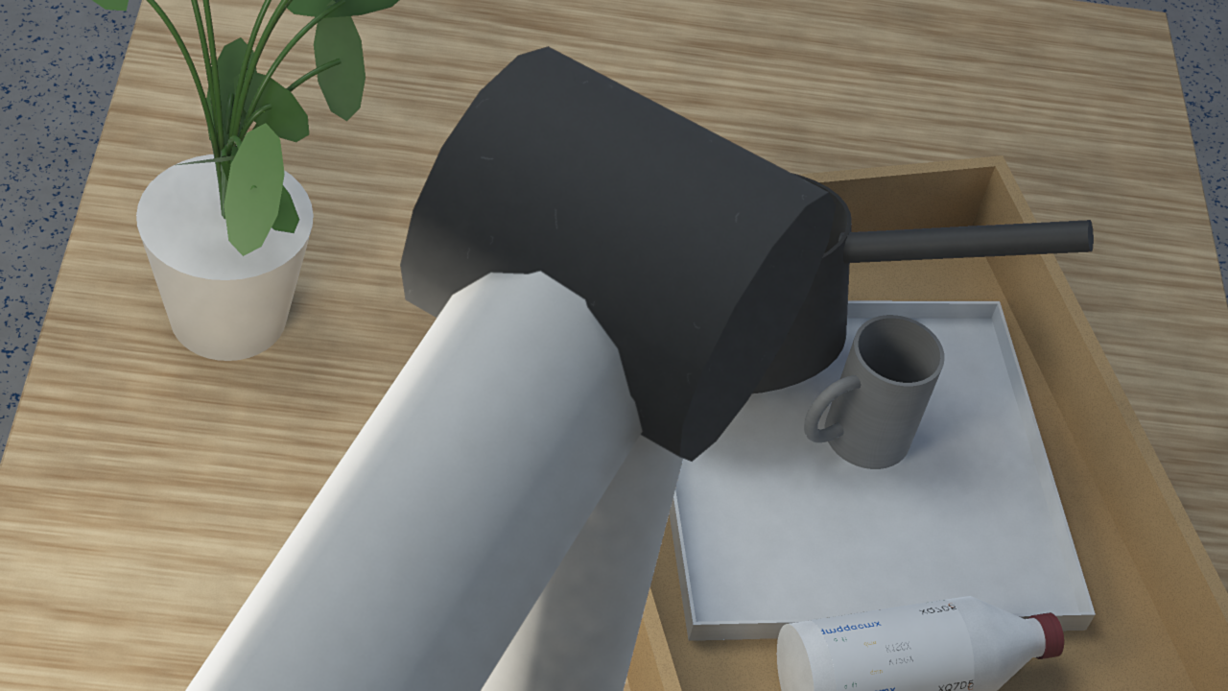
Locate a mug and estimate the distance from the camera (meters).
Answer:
[874, 403], 1.390 meters

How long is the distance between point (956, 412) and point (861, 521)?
0.444 feet

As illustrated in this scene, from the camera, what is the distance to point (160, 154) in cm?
156.2

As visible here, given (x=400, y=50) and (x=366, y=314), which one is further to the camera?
(x=400, y=50)

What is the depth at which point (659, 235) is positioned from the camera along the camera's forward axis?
24.45 inches

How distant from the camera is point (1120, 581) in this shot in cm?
141.2

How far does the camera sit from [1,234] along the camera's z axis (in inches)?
93.33

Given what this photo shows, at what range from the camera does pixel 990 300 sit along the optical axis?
1573 millimetres

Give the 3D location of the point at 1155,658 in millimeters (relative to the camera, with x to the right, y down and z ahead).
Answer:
(378, 219, 1373)

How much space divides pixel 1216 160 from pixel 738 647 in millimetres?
1666

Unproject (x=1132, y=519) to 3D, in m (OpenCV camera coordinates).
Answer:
(0.374, 0.126, 1.419)

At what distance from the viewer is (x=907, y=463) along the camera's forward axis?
145.2cm

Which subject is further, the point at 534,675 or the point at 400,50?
the point at 400,50

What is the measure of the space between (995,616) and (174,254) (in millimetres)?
607

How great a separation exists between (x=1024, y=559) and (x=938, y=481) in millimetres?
85

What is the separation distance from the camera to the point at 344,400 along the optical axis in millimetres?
1429

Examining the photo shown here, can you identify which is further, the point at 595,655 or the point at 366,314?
the point at 366,314

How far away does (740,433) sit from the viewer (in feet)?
4.756

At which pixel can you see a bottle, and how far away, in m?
[915,648], 1.273 m
